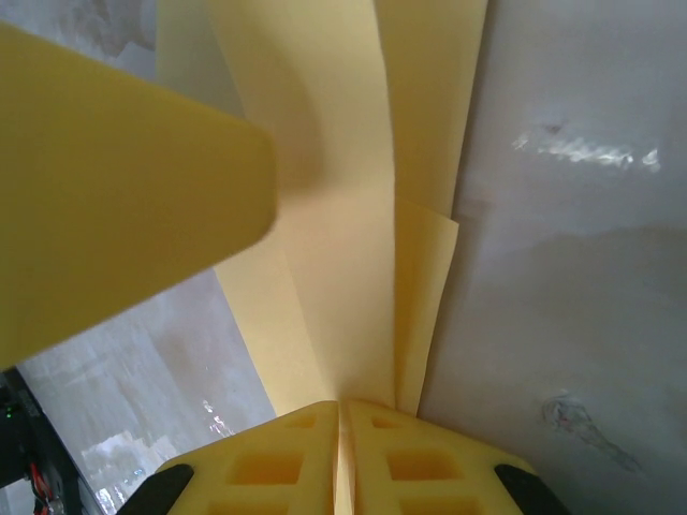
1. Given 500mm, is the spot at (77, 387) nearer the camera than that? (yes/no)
yes
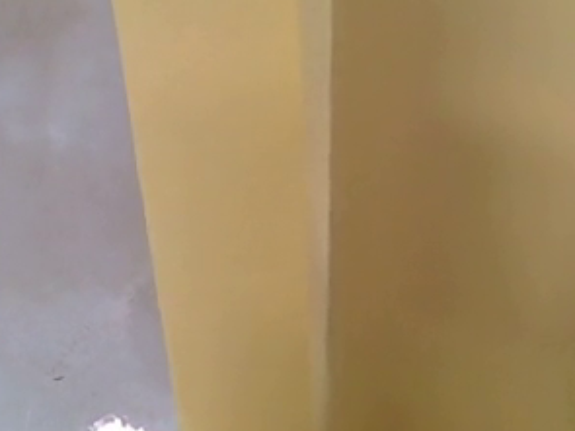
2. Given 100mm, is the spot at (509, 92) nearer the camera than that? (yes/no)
yes
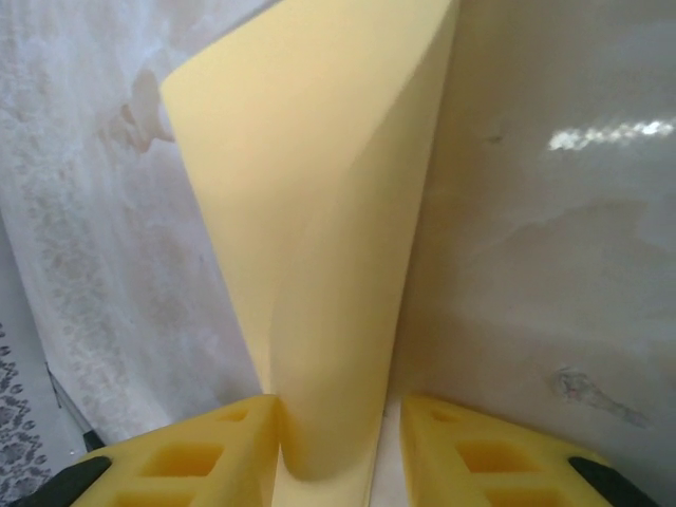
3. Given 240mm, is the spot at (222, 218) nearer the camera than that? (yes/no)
yes
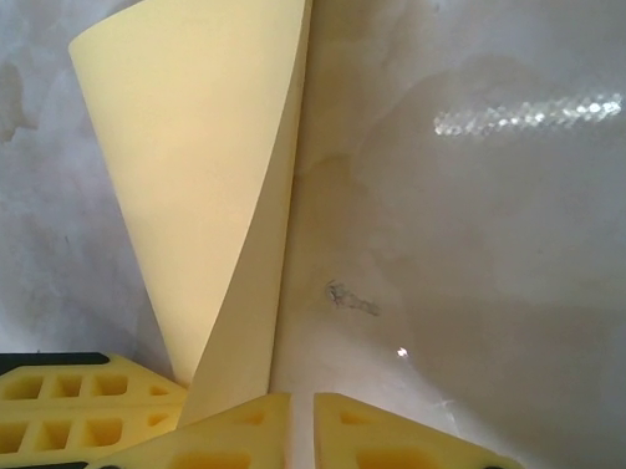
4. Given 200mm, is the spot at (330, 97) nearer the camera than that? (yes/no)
yes
